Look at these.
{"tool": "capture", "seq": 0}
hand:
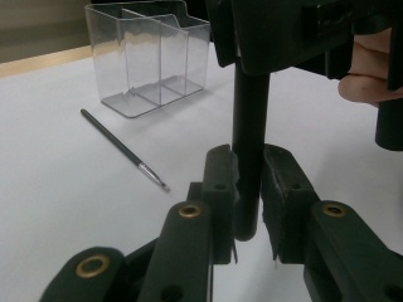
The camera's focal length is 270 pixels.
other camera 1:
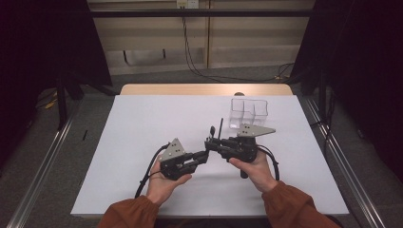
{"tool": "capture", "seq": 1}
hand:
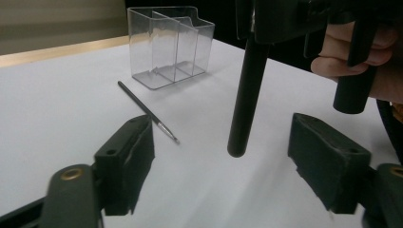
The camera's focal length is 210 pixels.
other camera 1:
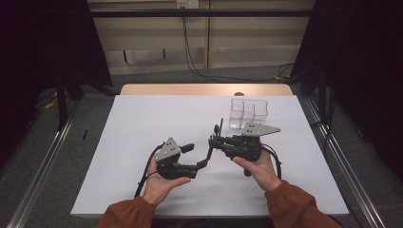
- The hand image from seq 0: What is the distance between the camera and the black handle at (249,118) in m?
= 0.087
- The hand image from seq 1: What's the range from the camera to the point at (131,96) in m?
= 0.279
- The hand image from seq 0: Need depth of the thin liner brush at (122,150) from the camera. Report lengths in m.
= 0.252
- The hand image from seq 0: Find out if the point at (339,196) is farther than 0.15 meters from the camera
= Yep
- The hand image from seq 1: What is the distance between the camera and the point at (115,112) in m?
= 0.251
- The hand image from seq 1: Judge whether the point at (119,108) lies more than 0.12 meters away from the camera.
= Yep
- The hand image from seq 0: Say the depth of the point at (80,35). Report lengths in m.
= 1.521
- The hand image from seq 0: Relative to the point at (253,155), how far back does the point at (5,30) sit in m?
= 1.188
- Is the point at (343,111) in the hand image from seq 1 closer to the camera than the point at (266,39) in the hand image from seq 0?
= Nope
